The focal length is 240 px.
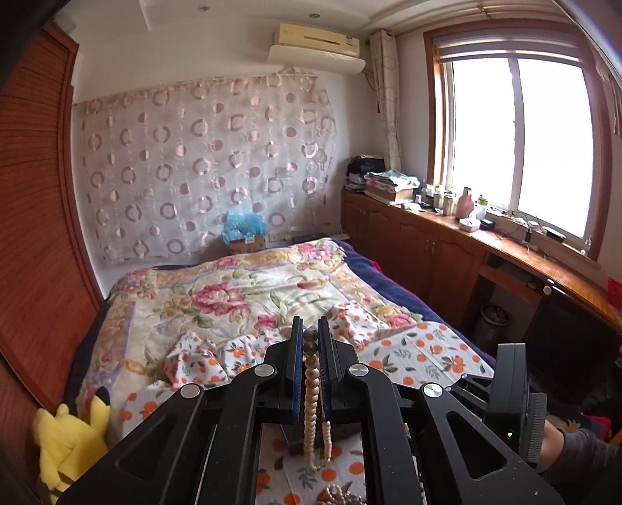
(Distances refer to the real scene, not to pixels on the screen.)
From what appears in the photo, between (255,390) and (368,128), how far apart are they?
252.0cm

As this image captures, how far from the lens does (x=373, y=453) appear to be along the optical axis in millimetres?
44

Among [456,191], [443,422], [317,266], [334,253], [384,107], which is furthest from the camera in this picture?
[384,107]

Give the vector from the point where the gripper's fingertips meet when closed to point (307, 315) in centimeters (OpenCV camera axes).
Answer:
(-1.2, 17.3, 82.9)

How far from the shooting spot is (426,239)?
4.798 feet

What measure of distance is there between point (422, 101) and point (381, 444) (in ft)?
7.393

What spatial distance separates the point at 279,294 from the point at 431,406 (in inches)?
41.81

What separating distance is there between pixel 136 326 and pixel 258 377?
1.027 meters

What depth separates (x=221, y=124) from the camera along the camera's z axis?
5.153 ft

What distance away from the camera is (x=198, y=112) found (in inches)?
56.91

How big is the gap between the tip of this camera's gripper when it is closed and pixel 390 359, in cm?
34.9

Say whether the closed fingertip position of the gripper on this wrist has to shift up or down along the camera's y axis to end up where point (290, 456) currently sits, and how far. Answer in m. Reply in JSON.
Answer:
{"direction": "down", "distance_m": 0.228}

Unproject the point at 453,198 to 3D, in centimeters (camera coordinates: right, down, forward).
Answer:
(102.8, -47.6, 145.2)

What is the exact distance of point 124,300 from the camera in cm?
91.8

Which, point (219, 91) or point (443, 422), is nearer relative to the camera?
point (443, 422)

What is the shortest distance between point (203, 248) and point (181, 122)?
1093mm

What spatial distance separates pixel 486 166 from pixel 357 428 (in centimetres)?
190.1

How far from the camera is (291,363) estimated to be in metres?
0.084

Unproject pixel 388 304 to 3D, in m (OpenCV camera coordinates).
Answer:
(0.345, 0.178, 1.009)

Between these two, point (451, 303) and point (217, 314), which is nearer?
point (217, 314)

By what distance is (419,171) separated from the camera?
1819mm

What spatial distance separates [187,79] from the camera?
1278 millimetres

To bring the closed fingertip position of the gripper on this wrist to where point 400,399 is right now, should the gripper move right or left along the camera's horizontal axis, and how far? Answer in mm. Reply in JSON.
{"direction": "right", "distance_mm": 30}

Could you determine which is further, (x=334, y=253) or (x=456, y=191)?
(x=456, y=191)

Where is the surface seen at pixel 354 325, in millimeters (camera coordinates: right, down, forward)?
(149, 206, 782)

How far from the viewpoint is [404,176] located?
175.1cm

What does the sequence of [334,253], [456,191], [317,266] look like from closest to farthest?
[317,266]
[334,253]
[456,191]
